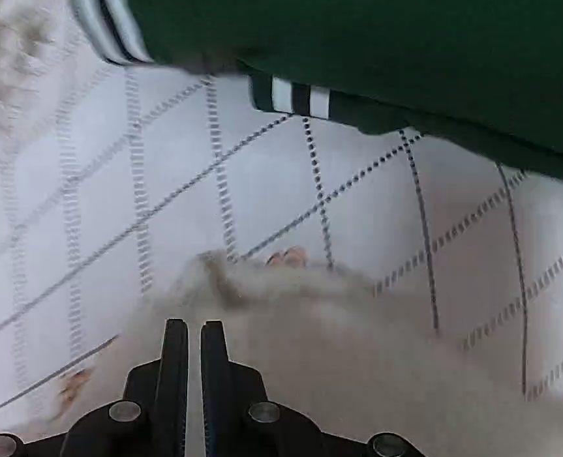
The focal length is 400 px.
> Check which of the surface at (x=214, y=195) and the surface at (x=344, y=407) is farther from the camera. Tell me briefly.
The surface at (x=214, y=195).
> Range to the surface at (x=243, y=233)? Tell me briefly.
20.8 cm from the camera.
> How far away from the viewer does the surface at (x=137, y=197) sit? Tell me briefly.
Close to 22.4 cm.
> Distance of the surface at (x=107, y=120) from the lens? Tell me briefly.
About 23.4 cm.
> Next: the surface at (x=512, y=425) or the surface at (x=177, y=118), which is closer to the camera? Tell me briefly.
The surface at (x=512, y=425) is in front.
